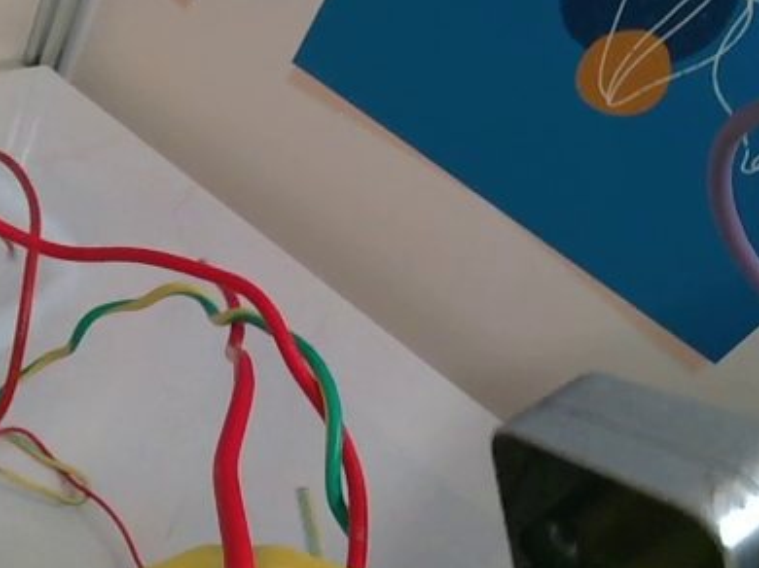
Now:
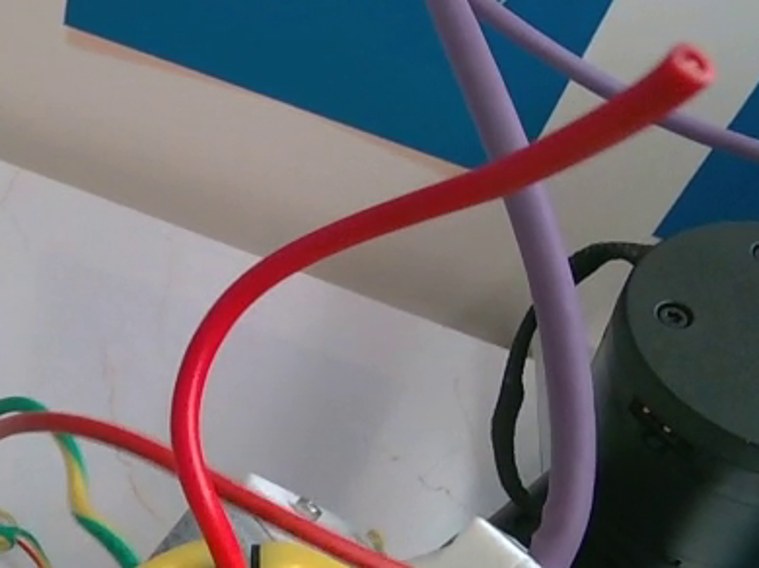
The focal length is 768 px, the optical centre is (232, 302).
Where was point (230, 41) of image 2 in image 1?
[454, 125]
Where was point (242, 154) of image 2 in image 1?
[425, 242]
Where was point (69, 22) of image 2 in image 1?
[297, 61]
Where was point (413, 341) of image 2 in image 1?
hidden
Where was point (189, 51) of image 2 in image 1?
[408, 123]
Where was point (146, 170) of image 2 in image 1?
[321, 228]
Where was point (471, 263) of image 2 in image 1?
hidden
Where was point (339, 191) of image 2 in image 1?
[516, 311]
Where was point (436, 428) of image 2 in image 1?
out of view
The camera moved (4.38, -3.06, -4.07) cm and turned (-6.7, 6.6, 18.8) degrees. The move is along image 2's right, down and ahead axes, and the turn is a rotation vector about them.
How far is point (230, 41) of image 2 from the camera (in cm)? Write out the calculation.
Same point in image 1: (454, 125)
Lens distortion: small
Corrected for the turn = (454, 125) rotated by (6.7, -6.6, -18.8) degrees = (285, -16)
Parallax in y = -16 - 41 = -57 px
Pixels from centre = -16 - 302 = -318 px
Depth = (focal length * move down - pixels from centre * move ahead) / parallax = (768 * (-3.06) - (-318) * (-4.07)) / (-57) = (-2350.08 - 1294.26) / (-57) = -3644.34 / (-57) = 63.9 cm
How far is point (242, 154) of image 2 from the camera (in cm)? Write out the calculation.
Same point in image 1: (425, 242)
Lens distortion: small
Corrected for the turn = (425, 242) rotated by (6.7, -6.6, -18.8) degrees = (294, 109)
Parallax in x = 294 - 242 = 52 px
Pixels from centre = 294 - 232 = 62 px
Depth = (focal length * move right - pixels from centre * move ahead) / parallax = (768 * 4.38 - 62 * (-4.07)) / 52 = (3363.84 - (-252.34)) / 52 = 3616.18 / 52 = 69.5 cm
